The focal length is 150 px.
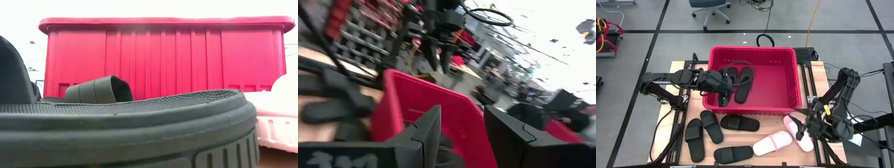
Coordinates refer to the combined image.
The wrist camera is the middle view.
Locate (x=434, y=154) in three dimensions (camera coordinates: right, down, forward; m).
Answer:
(-0.007, 0.038, 0.082)

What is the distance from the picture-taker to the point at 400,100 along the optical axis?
0.60 meters

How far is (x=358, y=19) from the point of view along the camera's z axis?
1887mm

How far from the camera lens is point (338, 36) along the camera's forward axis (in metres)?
1.90

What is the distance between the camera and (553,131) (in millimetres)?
2072

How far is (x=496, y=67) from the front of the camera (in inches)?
223.36

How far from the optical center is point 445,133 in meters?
0.75

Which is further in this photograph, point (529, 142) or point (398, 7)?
point (398, 7)

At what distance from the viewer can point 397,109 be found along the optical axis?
0.37 metres

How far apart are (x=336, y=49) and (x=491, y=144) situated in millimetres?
2437

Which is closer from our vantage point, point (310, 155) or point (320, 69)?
point (310, 155)

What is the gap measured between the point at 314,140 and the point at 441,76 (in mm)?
3803

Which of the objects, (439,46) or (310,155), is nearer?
(310,155)

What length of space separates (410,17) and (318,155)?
27.80 inches

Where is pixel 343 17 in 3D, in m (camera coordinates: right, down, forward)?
(-1.420, -0.911, 2.025)

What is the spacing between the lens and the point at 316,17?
2.16 m

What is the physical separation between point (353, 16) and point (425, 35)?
6.683ft
